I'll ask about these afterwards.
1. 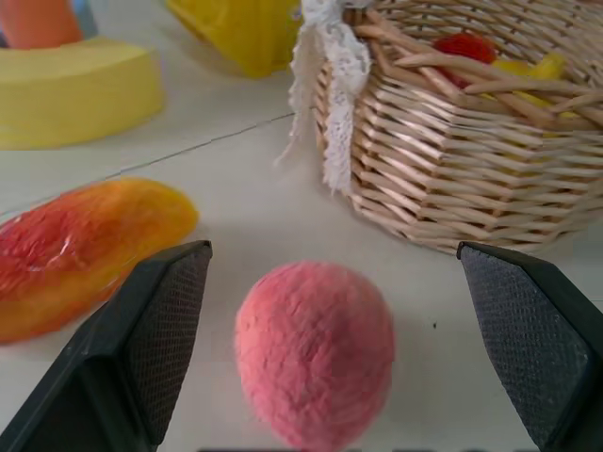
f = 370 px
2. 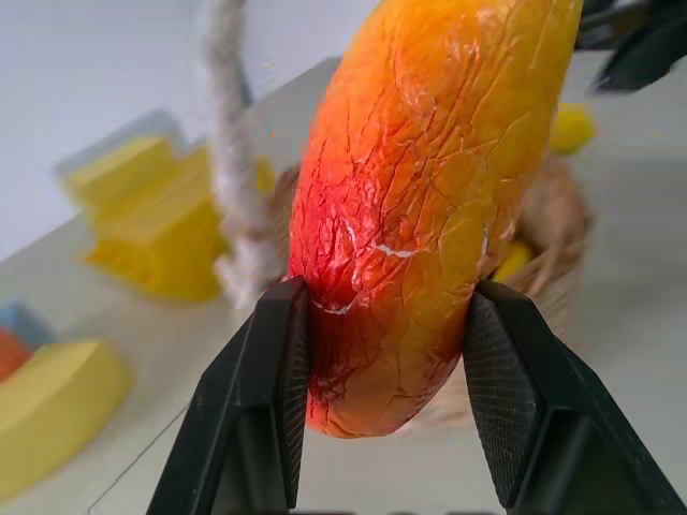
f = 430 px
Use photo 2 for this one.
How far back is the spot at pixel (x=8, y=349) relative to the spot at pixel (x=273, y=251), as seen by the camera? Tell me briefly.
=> Close to 12 centimeters.
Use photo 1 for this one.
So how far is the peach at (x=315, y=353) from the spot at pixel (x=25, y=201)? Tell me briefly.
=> About 22 centimeters, straight-line.
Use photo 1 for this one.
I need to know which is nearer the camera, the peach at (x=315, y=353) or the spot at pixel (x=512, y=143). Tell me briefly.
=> The peach at (x=315, y=353) sits closer.
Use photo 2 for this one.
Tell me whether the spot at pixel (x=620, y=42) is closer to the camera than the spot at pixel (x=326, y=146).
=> no
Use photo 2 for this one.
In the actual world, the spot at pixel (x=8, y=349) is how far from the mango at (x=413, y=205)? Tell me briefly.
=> approx 38 centimeters
